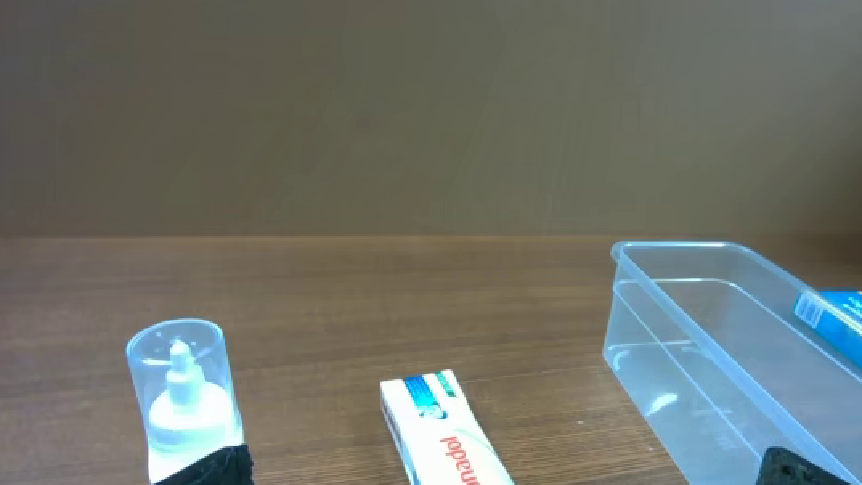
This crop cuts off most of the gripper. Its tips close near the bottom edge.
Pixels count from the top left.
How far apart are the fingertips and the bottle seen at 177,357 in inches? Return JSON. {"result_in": 5.8}
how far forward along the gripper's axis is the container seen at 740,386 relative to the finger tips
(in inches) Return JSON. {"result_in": 6.0}
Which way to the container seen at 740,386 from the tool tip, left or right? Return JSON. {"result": "right"}
